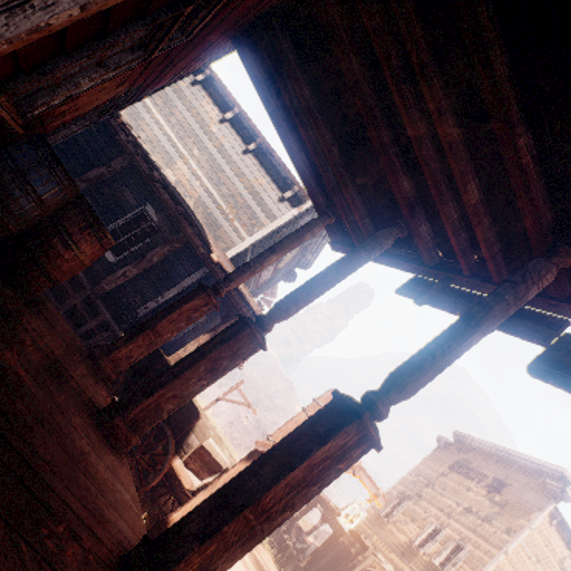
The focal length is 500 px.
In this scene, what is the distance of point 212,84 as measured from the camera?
14.7m

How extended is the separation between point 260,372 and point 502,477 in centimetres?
5450

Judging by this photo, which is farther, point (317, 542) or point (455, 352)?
point (317, 542)

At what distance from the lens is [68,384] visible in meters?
4.41

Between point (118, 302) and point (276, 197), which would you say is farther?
point (276, 197)

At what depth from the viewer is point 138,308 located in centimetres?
1291

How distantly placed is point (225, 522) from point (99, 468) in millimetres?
1316

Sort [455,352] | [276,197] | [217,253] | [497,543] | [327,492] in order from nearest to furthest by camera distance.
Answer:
[455,352], [217,253], [276,197], [497,543], [327,492]

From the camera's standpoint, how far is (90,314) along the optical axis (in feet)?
36.6

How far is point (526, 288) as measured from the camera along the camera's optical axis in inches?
138

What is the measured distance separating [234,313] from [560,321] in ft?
27.2

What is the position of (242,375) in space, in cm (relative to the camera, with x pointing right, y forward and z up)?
(-623, 7244, -1299)

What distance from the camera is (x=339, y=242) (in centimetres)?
731

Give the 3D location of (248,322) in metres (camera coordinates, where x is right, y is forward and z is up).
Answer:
(-0.36, 4.81, -0.36)

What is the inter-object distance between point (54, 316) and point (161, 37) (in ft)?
11.8

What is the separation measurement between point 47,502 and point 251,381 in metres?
70.6

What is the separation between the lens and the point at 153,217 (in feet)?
44.2

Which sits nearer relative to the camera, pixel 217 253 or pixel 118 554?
pixel 118 554

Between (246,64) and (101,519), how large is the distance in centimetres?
543

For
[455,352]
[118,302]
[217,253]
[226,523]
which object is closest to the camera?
[226,523]

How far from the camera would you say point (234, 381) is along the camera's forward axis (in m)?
70.2

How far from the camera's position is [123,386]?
27.6 ft

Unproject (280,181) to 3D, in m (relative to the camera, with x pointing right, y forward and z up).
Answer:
(-0.12, 14.24, 3.01)
